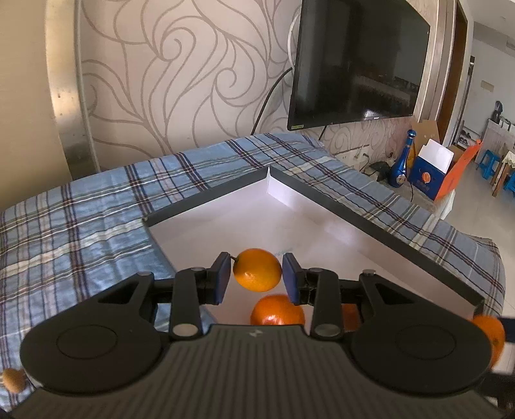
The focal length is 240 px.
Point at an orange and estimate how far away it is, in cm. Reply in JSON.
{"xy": [256, 268], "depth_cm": 14.4}
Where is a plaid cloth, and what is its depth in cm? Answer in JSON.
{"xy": [76, 239], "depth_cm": 22.8}
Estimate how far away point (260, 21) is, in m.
0.448
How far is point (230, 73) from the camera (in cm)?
49.3
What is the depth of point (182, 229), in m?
0.246
